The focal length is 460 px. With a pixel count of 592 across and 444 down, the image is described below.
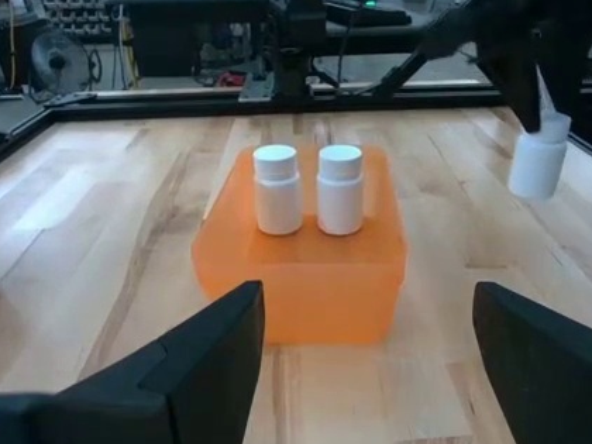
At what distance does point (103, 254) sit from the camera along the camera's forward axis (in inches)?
16.02

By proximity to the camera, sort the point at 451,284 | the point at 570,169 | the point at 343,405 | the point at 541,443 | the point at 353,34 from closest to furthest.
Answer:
the point at 541,443 → the point at 343,405 → the point at 451,284 → the point at 570,169 → the point at 353,34

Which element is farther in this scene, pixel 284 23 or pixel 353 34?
pixel 353 34

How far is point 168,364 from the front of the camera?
67 mm

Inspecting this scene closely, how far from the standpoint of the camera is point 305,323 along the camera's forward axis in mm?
283

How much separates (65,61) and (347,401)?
3.791 m

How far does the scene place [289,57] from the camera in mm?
688

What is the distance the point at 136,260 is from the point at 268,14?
447 mm

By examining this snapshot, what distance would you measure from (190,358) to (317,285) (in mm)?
199

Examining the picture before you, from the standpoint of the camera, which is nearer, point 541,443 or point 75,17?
point 541,443

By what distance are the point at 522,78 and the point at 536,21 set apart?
0.133ft

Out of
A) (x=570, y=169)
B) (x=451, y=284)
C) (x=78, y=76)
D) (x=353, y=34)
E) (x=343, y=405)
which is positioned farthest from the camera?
(x=78, y=76)

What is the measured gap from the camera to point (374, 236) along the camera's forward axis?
395mm

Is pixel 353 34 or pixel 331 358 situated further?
pixel 353 34

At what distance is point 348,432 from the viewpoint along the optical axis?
0.242 metres

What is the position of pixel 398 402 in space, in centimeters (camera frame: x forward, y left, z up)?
(25.6, -5.8, -10.3)

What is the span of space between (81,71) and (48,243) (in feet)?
11.592

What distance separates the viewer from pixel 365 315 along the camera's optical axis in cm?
27.7

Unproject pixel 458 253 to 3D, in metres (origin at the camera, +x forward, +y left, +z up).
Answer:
(0.382, -0.140, -0.027)

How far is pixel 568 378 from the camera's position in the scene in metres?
0.067

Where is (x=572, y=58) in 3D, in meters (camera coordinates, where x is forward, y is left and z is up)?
(0.331, -0.211, 0.125)

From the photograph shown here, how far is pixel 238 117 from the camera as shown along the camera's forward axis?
71.5cm

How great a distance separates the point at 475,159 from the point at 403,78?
240 millimetres
